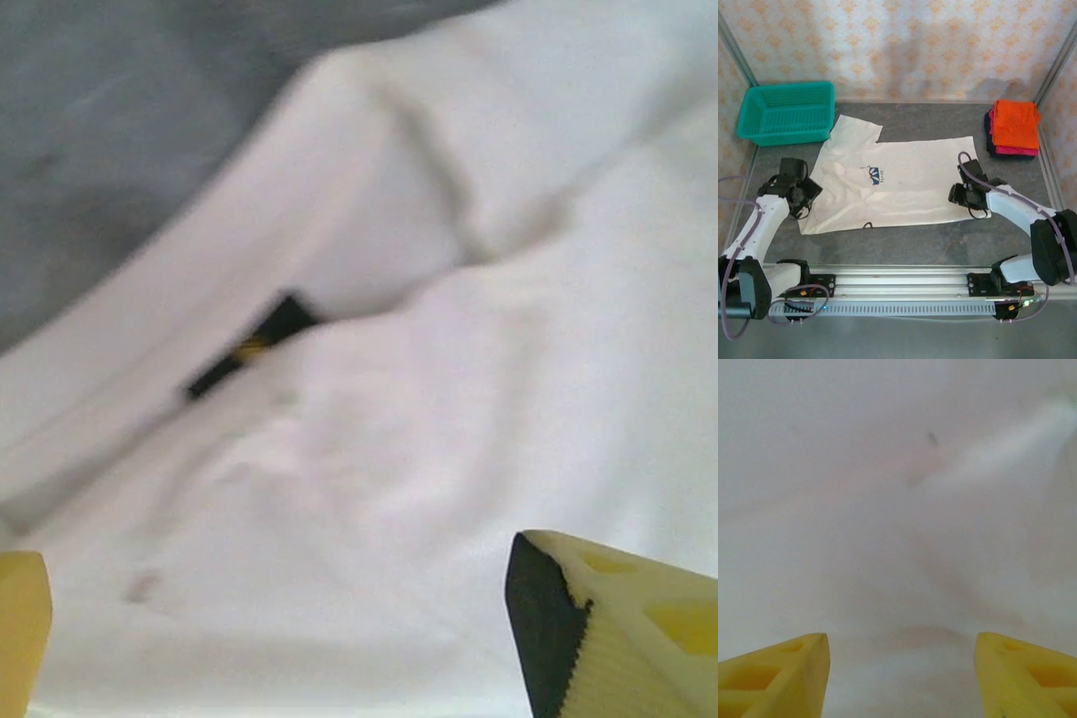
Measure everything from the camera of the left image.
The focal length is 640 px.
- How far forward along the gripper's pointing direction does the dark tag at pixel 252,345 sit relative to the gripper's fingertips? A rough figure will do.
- 8 cm
